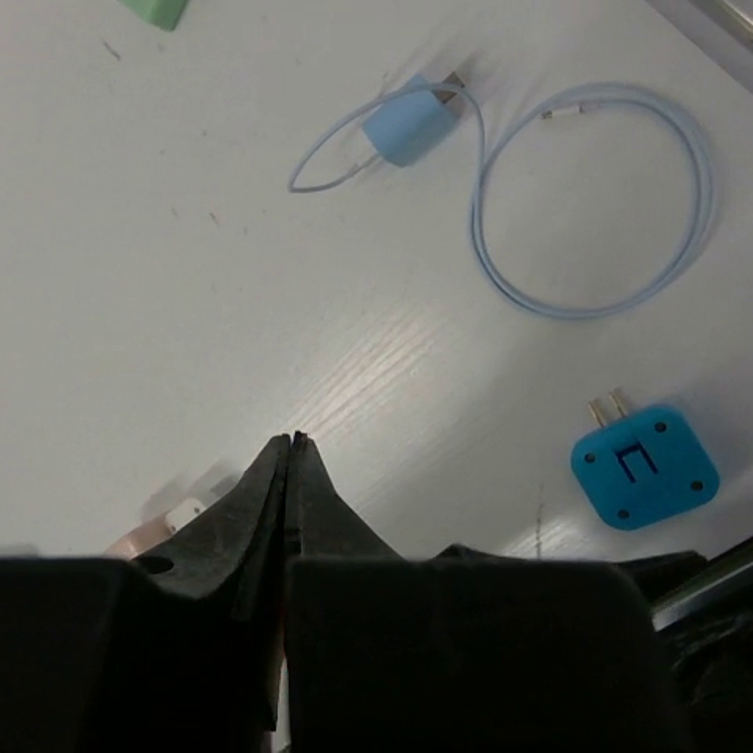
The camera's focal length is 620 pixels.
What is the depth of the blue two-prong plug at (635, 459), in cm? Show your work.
Actual size ≈ 6.4 cm
Edges: (584, 490), (689, 428)
Apparent size = √((689 − 584)² + (490 − 428)²) = 122 px
Distance = focal length × actual size / apparent size = 620 × 6.4 / 122 = 32.5 cm
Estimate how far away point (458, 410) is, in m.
0.392
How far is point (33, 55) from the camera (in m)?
0.511
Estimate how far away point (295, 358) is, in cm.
43.9
